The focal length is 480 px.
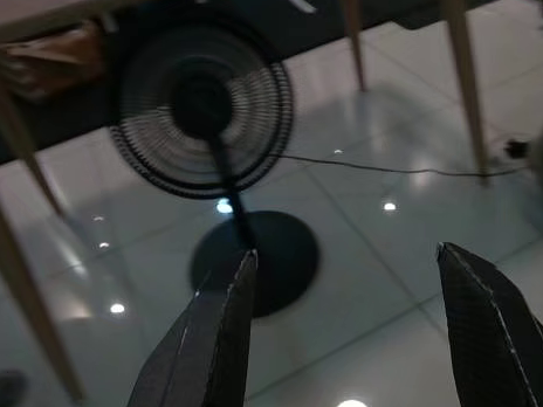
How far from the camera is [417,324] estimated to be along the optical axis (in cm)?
96.5

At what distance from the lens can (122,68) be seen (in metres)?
0.839

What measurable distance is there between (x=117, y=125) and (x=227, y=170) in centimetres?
21.0

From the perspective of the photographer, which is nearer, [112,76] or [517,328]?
[517,328]

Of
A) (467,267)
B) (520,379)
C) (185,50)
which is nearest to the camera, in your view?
(520,379)

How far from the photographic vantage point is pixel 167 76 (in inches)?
33.72

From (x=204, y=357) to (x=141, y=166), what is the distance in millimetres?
861

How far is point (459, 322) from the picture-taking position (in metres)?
0.094

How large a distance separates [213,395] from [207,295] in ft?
0.071

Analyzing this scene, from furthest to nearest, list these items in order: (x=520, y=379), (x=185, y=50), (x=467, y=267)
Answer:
(x=185, y=50)
(x=467, y=267)
(x=520, y=379)

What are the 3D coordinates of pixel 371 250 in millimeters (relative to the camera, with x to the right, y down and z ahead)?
(242, 115, 1137)

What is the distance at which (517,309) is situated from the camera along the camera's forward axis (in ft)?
0.256

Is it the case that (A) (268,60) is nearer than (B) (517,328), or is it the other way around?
(B) (517,328)

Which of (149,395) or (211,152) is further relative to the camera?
(211,152)

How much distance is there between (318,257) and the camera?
1155mm

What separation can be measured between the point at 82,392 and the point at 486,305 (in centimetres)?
108.7

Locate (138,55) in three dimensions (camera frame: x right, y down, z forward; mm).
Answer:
(-228, -255, 834)

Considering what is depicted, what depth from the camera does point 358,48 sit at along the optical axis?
1502mm

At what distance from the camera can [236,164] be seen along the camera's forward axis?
91.1 cm

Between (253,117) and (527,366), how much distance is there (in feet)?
2.852

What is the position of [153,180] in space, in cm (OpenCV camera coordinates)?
(-22.0, -4.2, 90.9)

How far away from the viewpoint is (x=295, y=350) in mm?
982

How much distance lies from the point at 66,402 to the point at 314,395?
51.9cm
